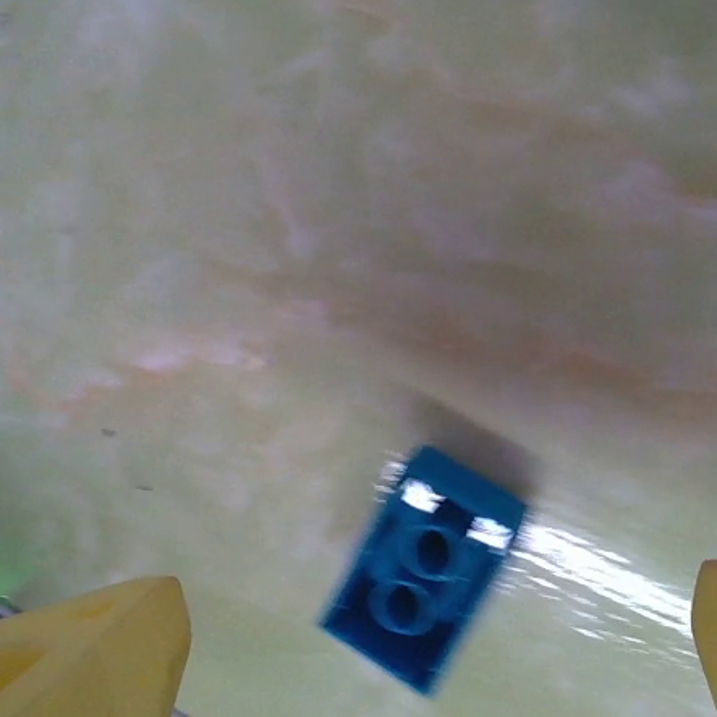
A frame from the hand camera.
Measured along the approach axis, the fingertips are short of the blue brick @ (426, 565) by 4 cm.
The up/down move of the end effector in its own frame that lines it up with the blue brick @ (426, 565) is 3 cm down.
